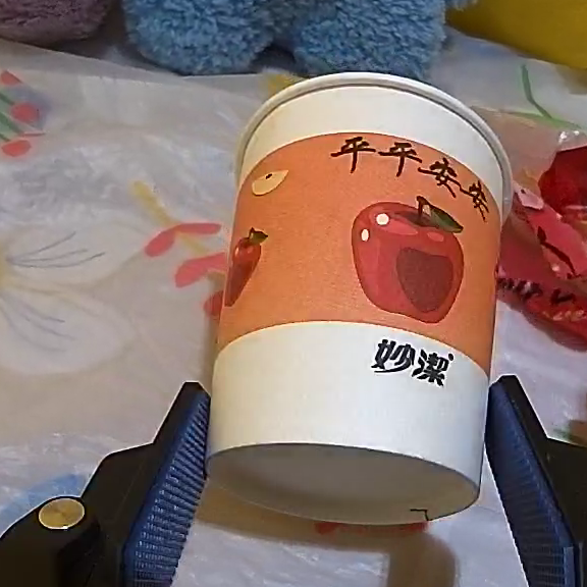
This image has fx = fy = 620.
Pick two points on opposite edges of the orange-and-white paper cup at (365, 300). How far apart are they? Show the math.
Actual size ≈ 5.2 cm
Opposite edges: (224, 286), (494, 313)
Apparent size = √((494 - 224)² + (313 - 286)²) = 271 px
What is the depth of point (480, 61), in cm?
35.7
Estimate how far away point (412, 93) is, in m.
0.13
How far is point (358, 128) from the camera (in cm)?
12.4
